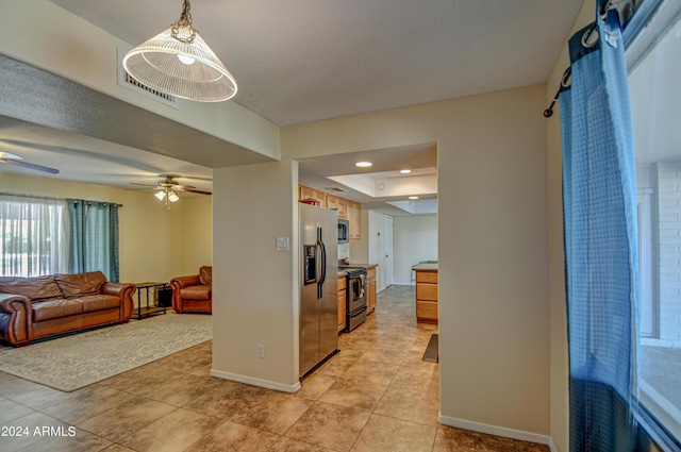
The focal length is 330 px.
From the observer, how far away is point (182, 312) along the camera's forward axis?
6.46m

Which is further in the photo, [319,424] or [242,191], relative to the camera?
[242,191]

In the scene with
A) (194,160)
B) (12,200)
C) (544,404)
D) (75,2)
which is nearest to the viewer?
(75,2)

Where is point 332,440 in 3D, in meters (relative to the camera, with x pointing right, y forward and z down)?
(-0.05, 2.26, 1.48)

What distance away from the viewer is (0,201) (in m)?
4.91

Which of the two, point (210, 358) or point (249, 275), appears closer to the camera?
point (249, 275)

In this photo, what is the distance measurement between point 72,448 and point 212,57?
2689 millimetres

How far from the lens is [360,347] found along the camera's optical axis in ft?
13.9

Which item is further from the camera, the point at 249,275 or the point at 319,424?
the point at 249,275

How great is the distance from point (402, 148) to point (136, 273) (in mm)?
6562

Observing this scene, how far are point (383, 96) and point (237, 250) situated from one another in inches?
78.0

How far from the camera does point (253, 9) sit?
58.7 inches

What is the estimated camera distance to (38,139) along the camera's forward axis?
10.7 feet

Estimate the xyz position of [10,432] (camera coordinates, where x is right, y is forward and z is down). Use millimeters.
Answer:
(-2437, 2424, 1522)

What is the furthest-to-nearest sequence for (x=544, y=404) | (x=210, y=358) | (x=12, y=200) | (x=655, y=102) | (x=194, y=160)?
(x=12, y=200), (x=210, y=358), (x=194, y=160), (x=544, y=404), (x=655, y=102)

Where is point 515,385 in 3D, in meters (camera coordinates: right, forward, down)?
(1.22, 2.28, 1.11)

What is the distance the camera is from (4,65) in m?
1.39

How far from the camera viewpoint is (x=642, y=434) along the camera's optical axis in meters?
1.07

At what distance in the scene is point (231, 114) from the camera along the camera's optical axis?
254cm

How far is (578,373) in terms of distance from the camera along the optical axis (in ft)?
4.36

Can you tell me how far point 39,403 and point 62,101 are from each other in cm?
271

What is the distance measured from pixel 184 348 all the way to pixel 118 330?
5.69 ft

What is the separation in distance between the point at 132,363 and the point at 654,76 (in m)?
4.80
